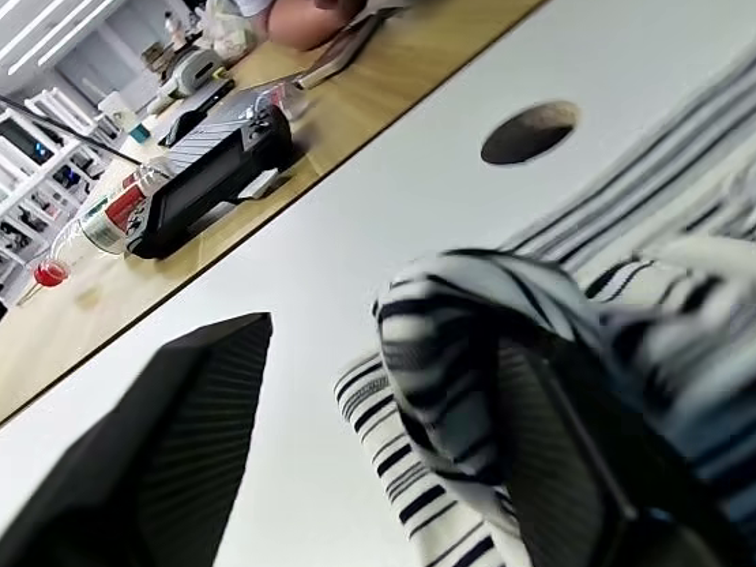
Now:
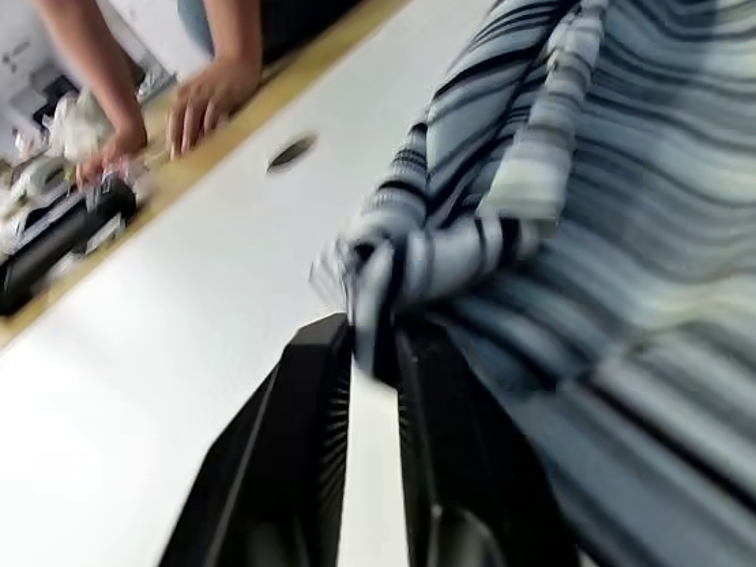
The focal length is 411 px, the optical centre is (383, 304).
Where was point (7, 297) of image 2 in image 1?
[162, 233]
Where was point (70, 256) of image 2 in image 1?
[226, 203]
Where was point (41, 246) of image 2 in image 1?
[197, 181]
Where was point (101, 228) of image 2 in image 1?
[257, 176]
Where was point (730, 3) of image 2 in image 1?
out of view
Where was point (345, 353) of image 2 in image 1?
on the gripper
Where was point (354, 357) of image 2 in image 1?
moved
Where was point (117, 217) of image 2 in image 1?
[274, 162]
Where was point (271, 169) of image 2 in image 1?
[489, 157]
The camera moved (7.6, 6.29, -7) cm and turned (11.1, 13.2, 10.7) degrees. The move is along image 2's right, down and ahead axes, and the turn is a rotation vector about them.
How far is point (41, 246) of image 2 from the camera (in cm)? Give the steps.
In image 1: (197, 181)
Lens distortion: small
Corrected for the turn = (197, 181) rotated by (-11.1, -13.2, -10.7) degrees = (61, 302)
Parallax in y = 302 - 246 = 56 px
Pixels from centre = 302 - 304 = -2 px
Depth = (focal length * move down - pixels from centre * move ahead) / parallax = (411 * 6.29 - (-2) * (-7)) / 56 = (2585.19 - 14) / 56 = 2571.19 / 56 = 45.9 cm
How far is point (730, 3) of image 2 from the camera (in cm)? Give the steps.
In image 1: out of view, so can't triangulate
Depth by eye ~ 15.0 cm
